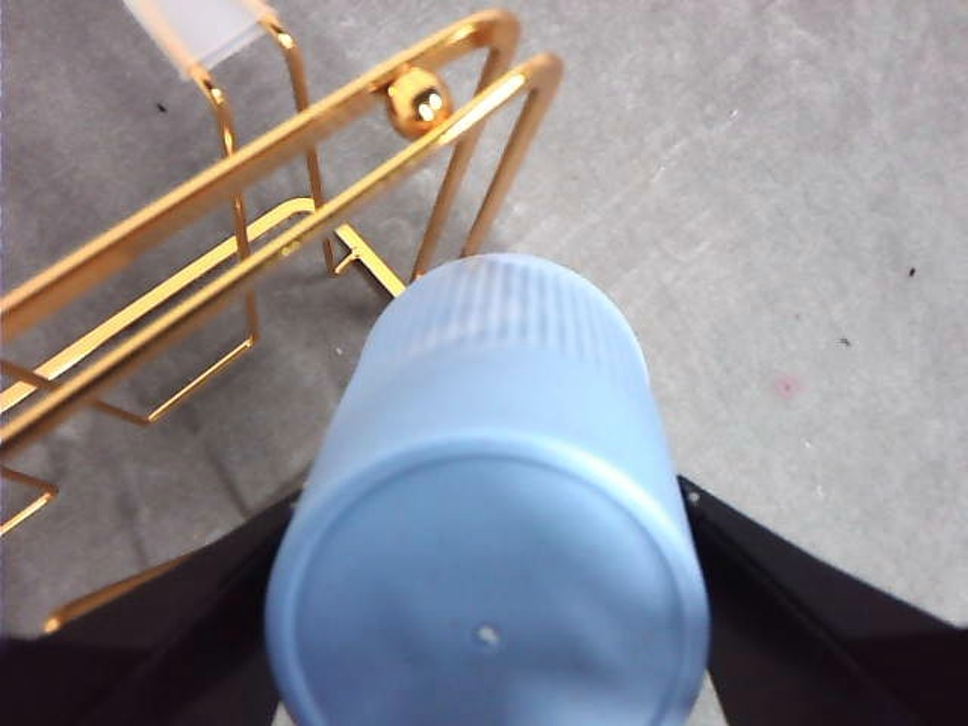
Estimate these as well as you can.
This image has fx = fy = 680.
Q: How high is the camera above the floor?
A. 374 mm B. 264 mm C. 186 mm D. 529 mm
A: B
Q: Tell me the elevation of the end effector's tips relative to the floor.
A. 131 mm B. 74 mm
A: A
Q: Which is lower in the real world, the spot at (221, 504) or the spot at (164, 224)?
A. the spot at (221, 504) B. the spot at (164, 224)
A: A
